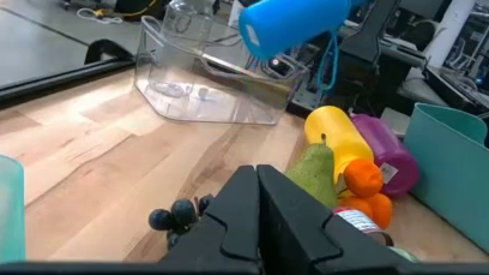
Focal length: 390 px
Operator: Scanning the photo bottom row first and moving up, which gets encountered later, the yellow bottle at pixel (328,124) or the blue bottle at pixel (307,10)?
Robot: the blue bottle
Operator: Hooking the yellow bottle at pixel (328,124) and towing it leftward across the picture would take it which way, toward the centre or away from the centre?
Robot: toward the centre
